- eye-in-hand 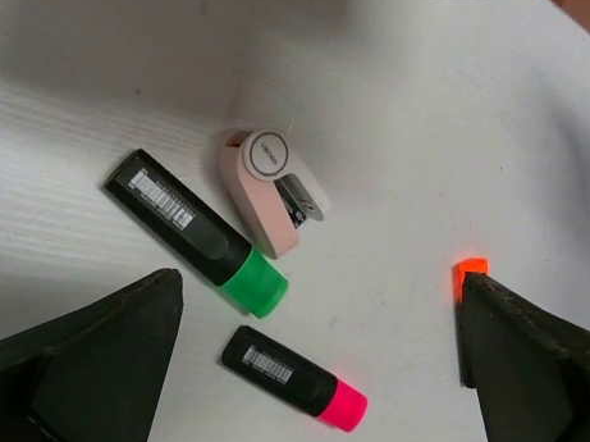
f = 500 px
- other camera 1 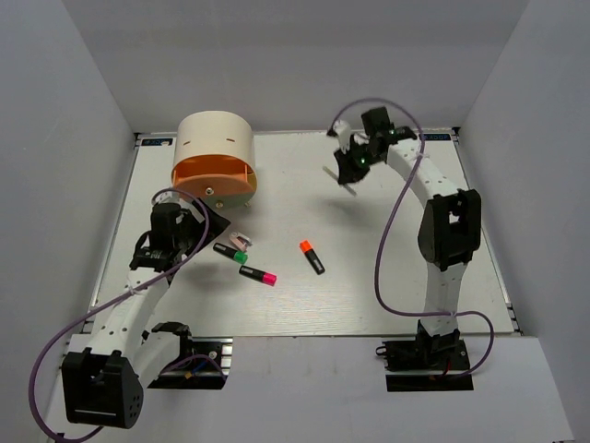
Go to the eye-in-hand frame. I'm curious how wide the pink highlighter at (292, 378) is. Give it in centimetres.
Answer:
Somewhere near 2.5 cm.
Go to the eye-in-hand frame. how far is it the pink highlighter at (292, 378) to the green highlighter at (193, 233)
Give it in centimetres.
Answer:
That's roughly 10.4 cm.
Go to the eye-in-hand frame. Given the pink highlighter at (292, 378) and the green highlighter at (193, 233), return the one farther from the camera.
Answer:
My answer is the pink highlighter.
